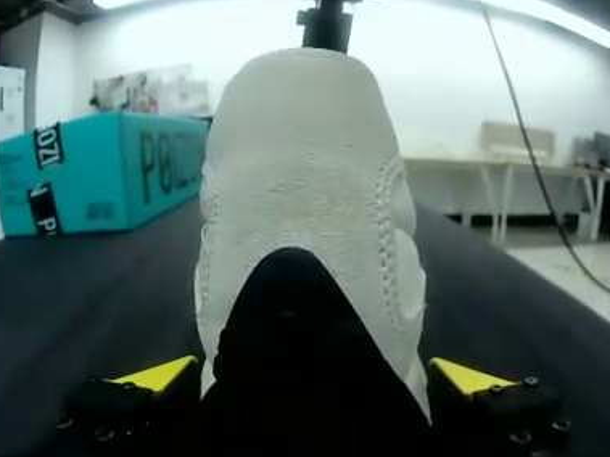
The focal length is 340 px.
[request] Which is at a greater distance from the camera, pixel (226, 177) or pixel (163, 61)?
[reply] pixel (163, 61)
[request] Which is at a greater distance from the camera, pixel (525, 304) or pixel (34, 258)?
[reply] pixel (34, 258)
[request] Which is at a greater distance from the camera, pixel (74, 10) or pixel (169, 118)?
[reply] pixel (74, 10)
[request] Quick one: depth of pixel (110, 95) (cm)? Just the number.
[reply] 290.3
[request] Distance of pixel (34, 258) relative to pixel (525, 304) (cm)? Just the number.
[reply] 47.8
